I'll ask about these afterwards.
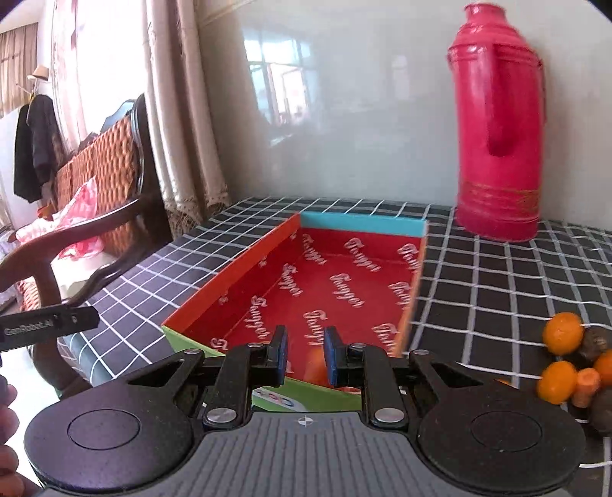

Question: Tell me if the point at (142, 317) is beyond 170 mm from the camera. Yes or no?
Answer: Yes

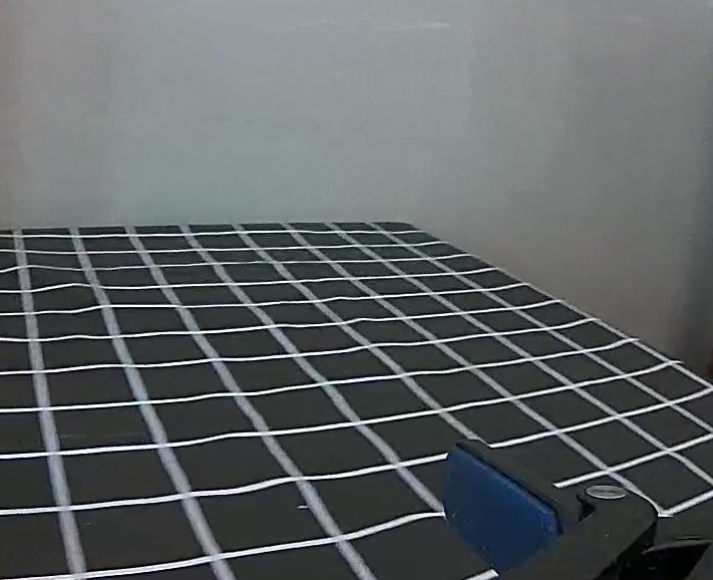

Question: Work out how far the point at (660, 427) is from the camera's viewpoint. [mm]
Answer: 367 mm

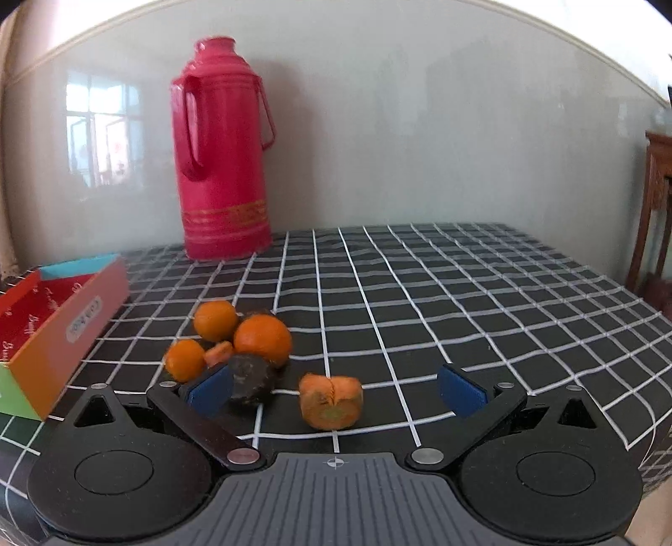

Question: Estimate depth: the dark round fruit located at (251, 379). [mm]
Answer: 182 mm

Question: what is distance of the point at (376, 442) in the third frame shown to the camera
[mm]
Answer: 160 mm

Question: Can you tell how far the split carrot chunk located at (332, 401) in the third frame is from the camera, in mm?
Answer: 157 mm

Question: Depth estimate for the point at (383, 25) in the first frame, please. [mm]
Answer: 379 mm

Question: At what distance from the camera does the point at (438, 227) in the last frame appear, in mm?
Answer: 570 mm

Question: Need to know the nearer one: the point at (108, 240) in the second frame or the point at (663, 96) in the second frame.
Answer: The point at (108, 240) in the second frame

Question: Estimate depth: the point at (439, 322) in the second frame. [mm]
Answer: 482 mm

